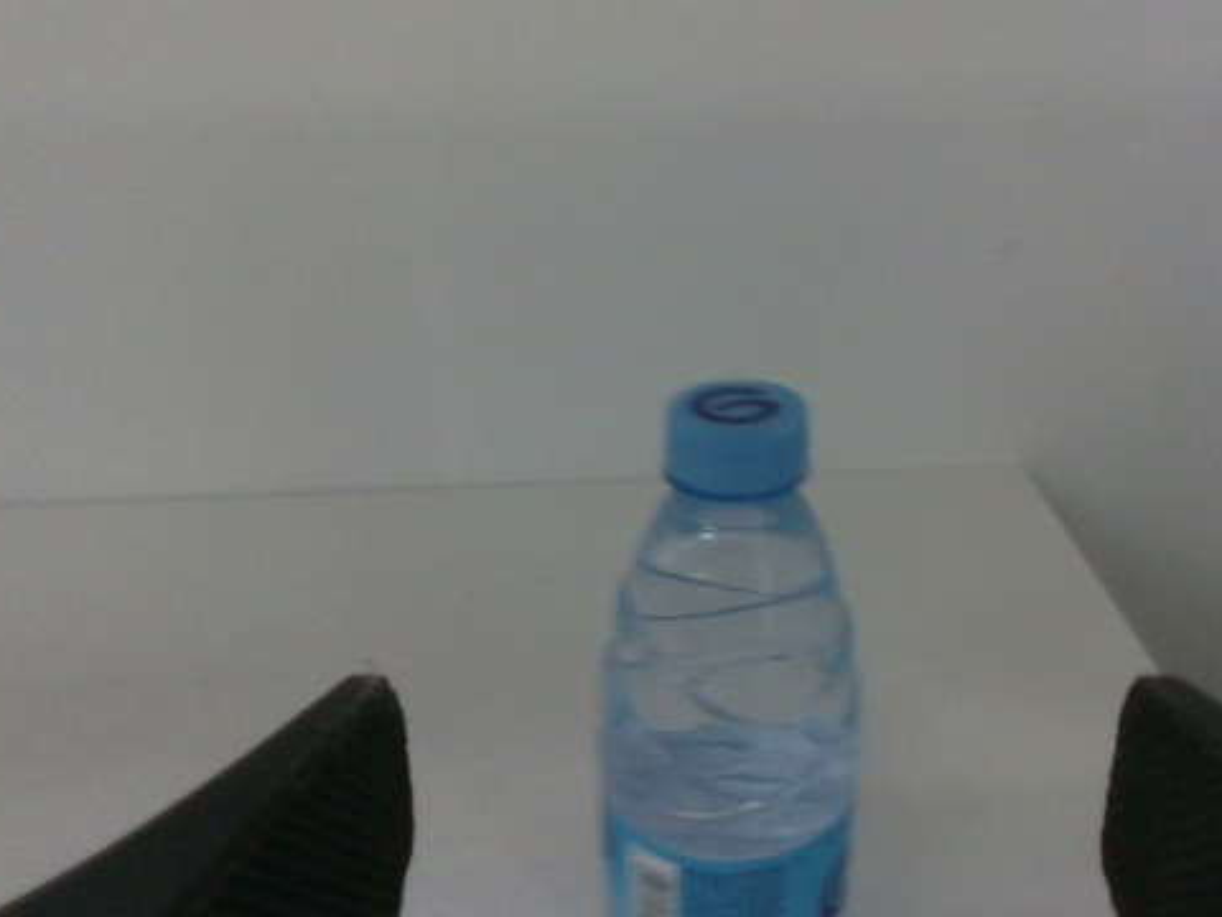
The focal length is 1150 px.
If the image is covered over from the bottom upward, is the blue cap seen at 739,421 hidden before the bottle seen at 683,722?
no

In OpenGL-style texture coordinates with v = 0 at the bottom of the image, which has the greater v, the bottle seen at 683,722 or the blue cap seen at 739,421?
the blue cap

